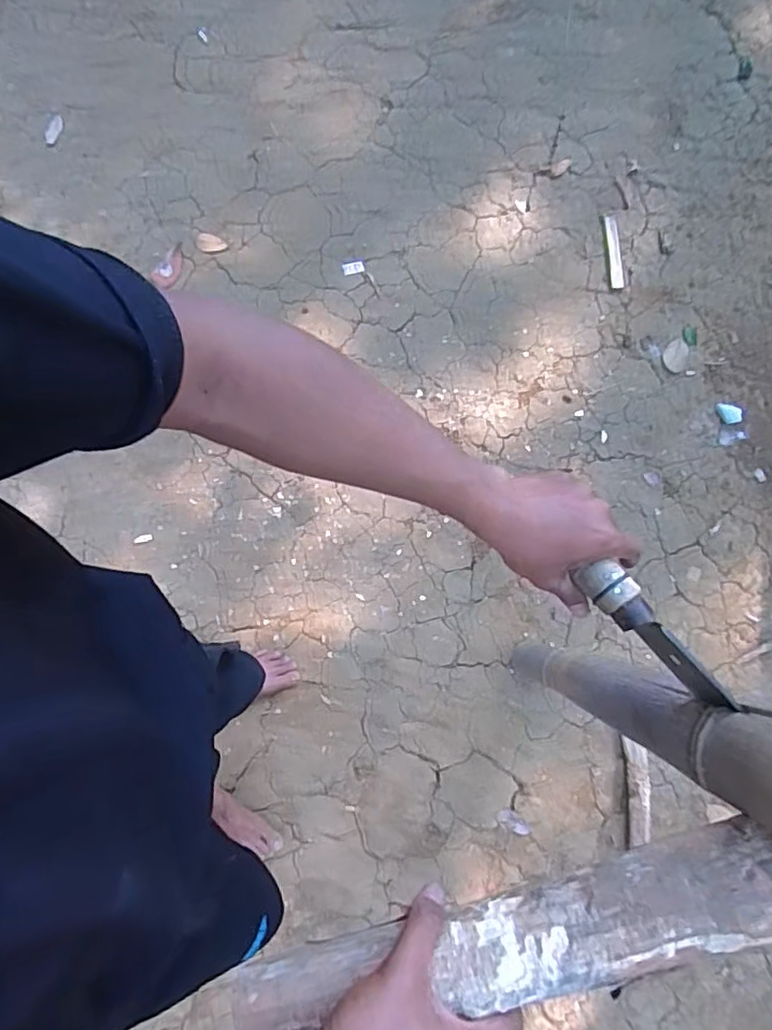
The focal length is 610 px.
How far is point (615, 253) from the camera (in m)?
1.559
